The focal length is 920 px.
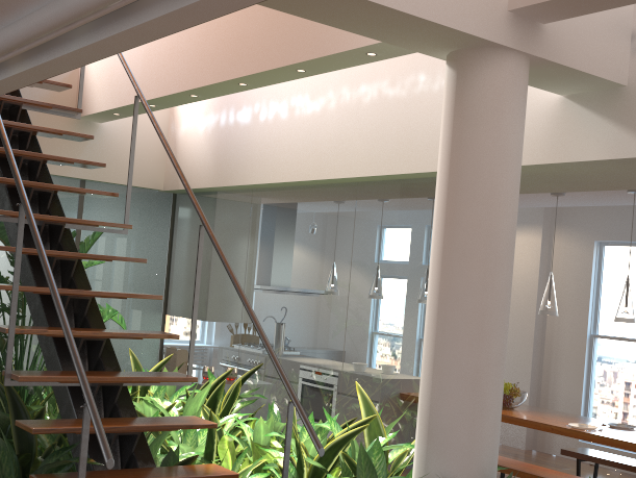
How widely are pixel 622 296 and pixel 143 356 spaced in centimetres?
373

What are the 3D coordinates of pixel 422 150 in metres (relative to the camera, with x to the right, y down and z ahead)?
(0.56, -0.47, 4.92)

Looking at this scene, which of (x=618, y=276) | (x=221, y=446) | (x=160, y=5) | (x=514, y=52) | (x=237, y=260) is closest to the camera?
(x=160, y=5)

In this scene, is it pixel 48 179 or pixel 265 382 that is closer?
pixel 48 179

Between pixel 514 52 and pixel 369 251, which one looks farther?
pixel 369 251

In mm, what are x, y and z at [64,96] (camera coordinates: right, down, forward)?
(-1863, -1044, 6900)

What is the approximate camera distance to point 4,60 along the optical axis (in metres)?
3.40

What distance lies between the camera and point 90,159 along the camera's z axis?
7017mm

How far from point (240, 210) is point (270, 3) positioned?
3525 mm

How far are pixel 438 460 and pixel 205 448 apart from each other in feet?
4.32

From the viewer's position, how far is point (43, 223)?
175 inches

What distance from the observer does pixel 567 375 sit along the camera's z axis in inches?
385

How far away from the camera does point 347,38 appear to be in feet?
14.0

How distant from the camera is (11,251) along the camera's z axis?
414 cm

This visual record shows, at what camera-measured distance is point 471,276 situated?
3463 mm

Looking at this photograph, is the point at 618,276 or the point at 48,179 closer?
the point at 48,179

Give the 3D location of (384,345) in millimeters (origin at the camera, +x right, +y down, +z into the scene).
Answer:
(381, 606, 5240)

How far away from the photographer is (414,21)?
3.26 metres

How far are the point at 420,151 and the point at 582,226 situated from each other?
17.8 ft

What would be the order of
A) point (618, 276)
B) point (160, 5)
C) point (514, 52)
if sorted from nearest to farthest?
point (160, 5) → point (514, 52) → point (618, 276)

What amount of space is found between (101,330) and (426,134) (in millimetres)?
1991

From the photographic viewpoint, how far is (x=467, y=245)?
3.47 m

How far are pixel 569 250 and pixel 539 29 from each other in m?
6.71
